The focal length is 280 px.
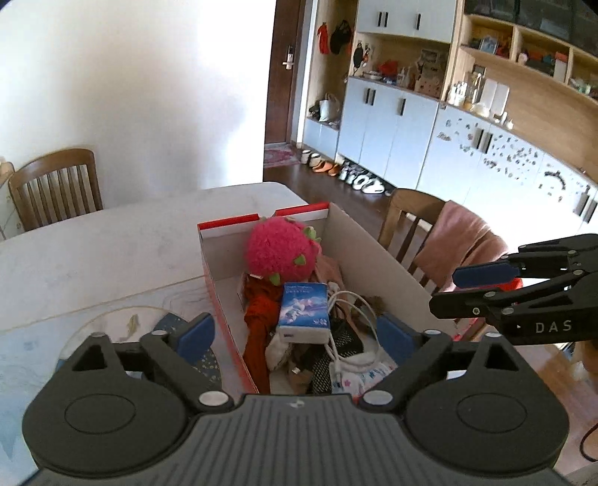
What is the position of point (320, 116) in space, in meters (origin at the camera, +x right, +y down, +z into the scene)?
(0.289, -1.641, 3.187)

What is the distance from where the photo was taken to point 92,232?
1.744 feet

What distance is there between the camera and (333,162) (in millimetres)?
3112

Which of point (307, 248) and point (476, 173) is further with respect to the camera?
point (476, 173)

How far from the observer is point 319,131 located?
3.19 metres

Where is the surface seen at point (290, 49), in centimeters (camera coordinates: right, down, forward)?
(-8.0, -249.5, 285.6)

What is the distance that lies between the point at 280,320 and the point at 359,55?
2.99 m

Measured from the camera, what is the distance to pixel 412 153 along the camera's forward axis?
215.9cm

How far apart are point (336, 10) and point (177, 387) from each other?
3.79 m

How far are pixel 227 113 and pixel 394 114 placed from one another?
1.59 metres

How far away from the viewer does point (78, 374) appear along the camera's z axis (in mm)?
56

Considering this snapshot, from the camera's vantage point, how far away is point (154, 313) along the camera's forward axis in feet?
1.31

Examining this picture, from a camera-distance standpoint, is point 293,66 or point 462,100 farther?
point 293,66

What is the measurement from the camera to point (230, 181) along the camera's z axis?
1.53 meters

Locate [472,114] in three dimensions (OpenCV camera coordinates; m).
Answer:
(1.273, -0.984, 1.568)

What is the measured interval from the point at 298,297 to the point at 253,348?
3.28 inches

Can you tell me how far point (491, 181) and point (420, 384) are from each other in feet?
6.89

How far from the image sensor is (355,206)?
2.46 m

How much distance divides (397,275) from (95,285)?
0.51 m

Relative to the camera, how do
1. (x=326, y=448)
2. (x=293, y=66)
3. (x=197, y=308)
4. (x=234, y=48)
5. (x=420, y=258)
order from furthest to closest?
(x=293, y=66)
(x=234, y=48)
(x=420, y=258)
(x=197, y=308)
(x=326, y=448)

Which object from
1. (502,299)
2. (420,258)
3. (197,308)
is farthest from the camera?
(420,258)

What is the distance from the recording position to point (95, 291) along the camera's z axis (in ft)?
1.34

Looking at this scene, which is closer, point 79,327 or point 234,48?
point 79,327
